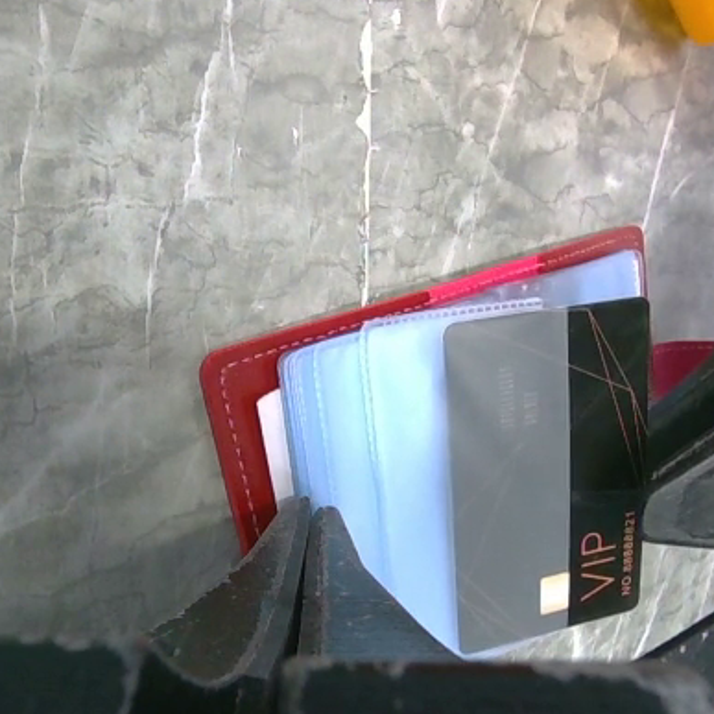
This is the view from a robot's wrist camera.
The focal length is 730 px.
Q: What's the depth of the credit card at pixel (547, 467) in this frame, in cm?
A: 16.0 cm
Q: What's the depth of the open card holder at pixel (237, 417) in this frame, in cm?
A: 14.1 cm
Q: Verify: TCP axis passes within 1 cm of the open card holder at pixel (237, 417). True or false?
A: False
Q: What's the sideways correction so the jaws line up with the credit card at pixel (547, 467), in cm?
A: 5.2 cm to the right
